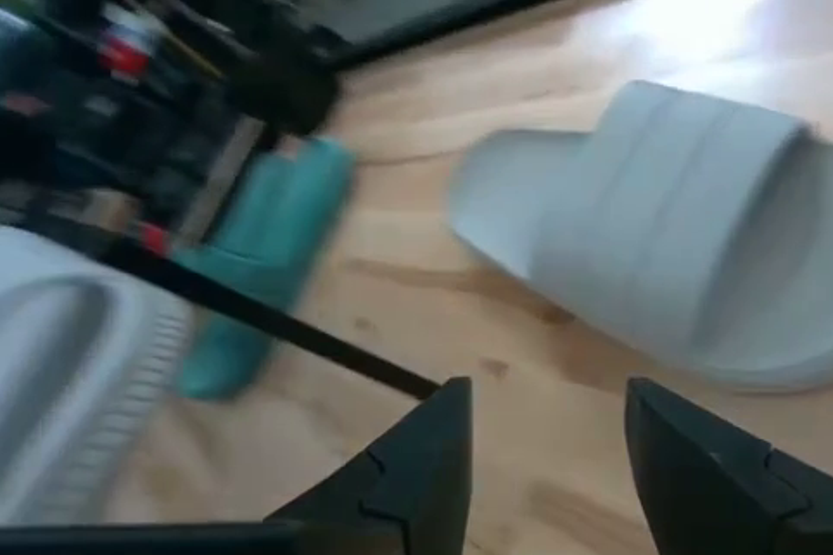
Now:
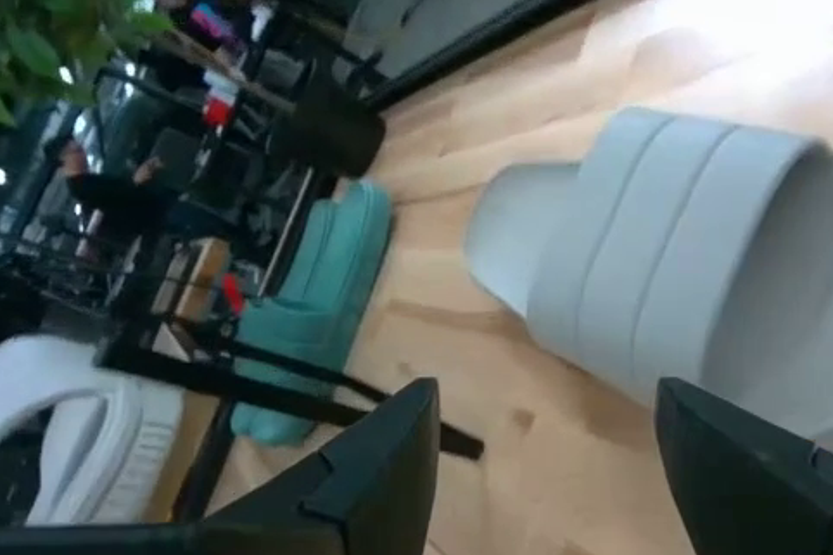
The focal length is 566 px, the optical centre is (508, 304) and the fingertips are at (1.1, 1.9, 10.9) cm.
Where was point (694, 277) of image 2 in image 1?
[697, 233]
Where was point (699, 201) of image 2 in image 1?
[705, 167]
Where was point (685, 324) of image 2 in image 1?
[688, 272]
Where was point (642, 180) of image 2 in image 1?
[652, 146]
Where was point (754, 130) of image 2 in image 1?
[755, 111]
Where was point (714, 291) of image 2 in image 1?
[717, 244]
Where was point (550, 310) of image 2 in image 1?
[558, 260]
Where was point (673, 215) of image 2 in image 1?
[677, 180]
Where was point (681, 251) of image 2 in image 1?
[683, 212]
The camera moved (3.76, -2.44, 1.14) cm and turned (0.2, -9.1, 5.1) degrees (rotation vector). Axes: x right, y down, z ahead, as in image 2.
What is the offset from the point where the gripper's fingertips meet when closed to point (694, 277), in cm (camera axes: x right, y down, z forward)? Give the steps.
Same point in image 1: (697, 233)
Lens distortion: small
With the camera's turn undone = (697, 233) rotated by (-0.2, 9.1, -5.1) degrees = (795, 208)
Disparity in x = 795 - 694 = 101 px
Pixels from centre = 795 - 508 = 287 px
Depth = (focal length * move right - pixels from centre * move ahead) / disparity = (566 * 3.76 - 287 * 1.14) / 101 = (2128.16 - 327.18) / 101 = 1800.98 / 101 = 17.8 cm
Right of the camera = (x - centre x) * depth / focal length = (694 - 508) * 17.8 / 566 = 5.8 cm
Down from the camera = (y - centre y) * depth / focal length = (277 - 304) * 17.8 / 566 = -0.8 cm
Offset = (right, down, depth) - fingertips = (5.8, -0.8, 17.8) - (1.1, 1.9, 10.9) = (4.7, -2.7, 6.9) cm
Would the fingertips close on that exact spot? no
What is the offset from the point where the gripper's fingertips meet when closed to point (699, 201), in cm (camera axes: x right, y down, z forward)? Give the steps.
Same point in image 1: (705, 167)
Lens distortion: small
With the camera's turn undone = (705, 167) rotated by (-0.2, 9.1, -5.1) degrees = (798, 137)
Disparity in x = 798 - 699 = 99 px
Pixels from centre = 798 - 508 = 290 px
Depth = (focal length * move right - pixels from centre * move ahead) / disparity = (566 * 3.76 - 290 * 1.14) / 99 = (2128.16 - 330.6) / 99 = 1797.56 / 99 = 18.2 cm
Right of the camera = (x - centre x) * depth / focal length = (699 - 508) * 18.2 / 566 = 6.1 cm
Down from the camera = (y - centre y) * depth / focal length = (201 - 304) * 18.2 / 566 = -3.3 cm
Offset = (right, down, depth) - fingertips = (6.1, -3.3, 18.2) - (1.1, 1.9, 10.9) = (5.0, -5.2, 7.3) cm
Would the fingertips close on that exact spot? no
